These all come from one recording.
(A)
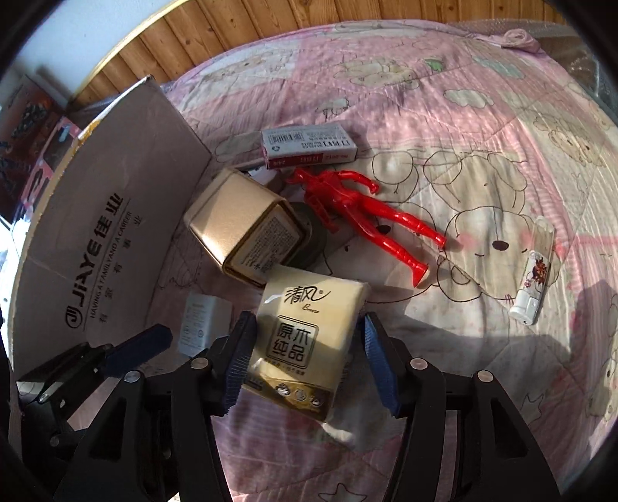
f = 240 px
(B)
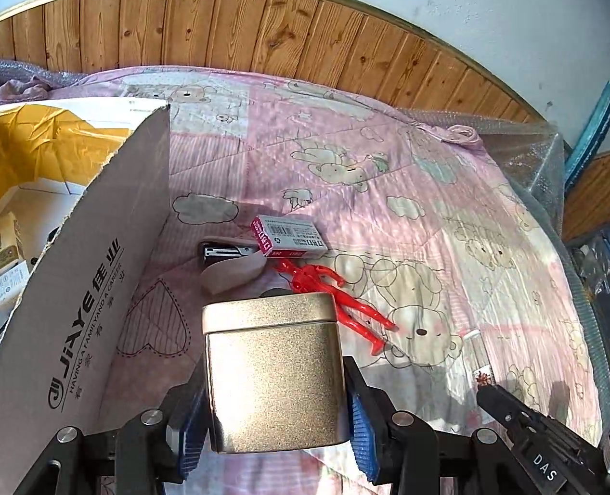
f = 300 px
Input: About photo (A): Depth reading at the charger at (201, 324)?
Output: 13.6cm
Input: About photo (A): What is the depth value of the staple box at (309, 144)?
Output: 16.2cm
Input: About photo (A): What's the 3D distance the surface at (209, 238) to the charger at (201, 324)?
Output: 5.9cm
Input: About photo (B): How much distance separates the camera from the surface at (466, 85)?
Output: 56.9cm
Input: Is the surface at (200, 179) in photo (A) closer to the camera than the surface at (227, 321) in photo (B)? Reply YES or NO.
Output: NO
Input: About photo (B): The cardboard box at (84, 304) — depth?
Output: 12.2cm
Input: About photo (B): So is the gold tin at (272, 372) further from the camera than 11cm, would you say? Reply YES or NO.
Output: NO
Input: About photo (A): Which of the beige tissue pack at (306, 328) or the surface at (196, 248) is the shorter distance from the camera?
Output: The beige tissue pack at (306, 328)
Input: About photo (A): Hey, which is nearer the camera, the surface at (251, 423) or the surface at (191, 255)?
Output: The surface at (251, 423)
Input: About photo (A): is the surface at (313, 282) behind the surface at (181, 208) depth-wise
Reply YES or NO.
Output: NO
